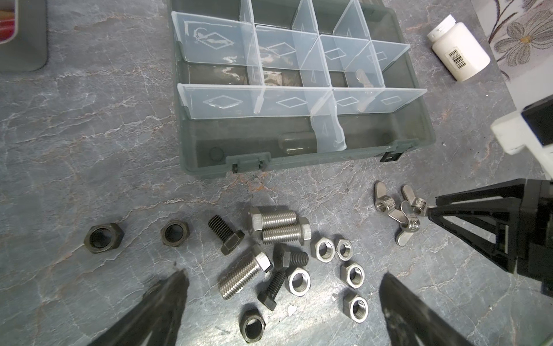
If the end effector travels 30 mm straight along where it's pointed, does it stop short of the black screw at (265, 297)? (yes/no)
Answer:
yes
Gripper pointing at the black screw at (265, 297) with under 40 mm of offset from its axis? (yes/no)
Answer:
no
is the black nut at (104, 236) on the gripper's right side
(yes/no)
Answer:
no
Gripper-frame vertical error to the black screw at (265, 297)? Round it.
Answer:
3 in down
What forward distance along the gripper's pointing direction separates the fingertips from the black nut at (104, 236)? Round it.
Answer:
2 in
